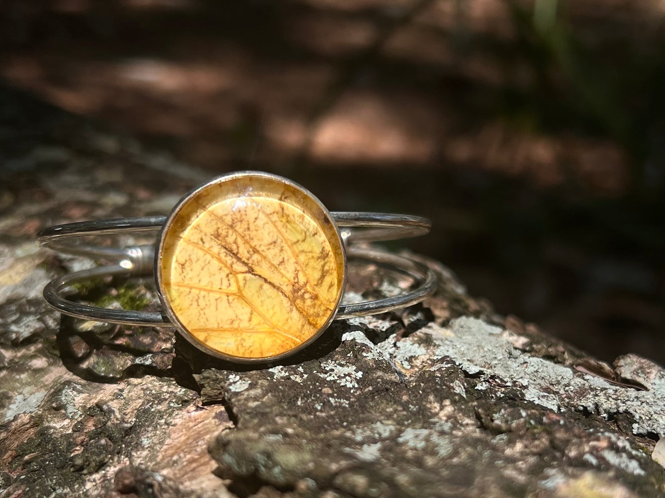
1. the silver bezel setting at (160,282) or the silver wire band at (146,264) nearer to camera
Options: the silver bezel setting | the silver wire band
the silver bezel setting
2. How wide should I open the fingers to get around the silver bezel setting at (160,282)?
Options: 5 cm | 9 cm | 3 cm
3 cm
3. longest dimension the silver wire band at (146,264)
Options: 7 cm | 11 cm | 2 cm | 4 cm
7 cm
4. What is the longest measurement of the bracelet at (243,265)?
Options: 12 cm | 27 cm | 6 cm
6 cm
